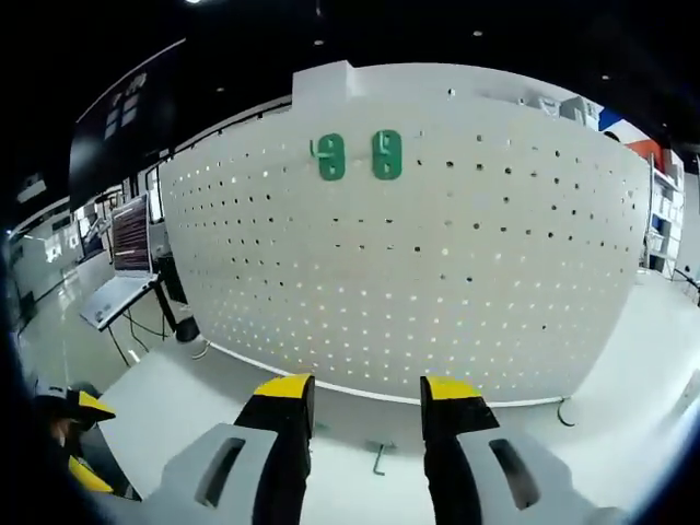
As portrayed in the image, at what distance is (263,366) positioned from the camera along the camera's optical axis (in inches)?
13.93

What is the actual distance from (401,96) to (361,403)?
14.51 inches

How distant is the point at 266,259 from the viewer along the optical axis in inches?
10.13

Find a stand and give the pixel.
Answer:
(118, 298)

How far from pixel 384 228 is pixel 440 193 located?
59 millimetres

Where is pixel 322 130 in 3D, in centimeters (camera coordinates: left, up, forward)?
(3.8, 12.6, 18.3)

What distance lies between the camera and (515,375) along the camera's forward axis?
229mm

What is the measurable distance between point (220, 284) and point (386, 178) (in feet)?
0.93

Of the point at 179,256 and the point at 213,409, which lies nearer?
the point at 213,409

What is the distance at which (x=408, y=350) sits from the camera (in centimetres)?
25.3

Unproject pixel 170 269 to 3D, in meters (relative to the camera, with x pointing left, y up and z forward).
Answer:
(2.042, -0.008, 1.818)

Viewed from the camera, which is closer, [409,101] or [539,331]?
[409,101]

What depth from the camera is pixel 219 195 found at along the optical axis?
0.24m

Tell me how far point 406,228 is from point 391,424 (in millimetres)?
251

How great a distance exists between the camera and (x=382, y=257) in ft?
0.71

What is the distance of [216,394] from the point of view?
0.935 feet

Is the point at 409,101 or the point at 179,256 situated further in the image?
the point at 179,256

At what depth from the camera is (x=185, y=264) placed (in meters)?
0.32

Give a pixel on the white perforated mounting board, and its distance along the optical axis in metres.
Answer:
(438, 263), 0.204 metres
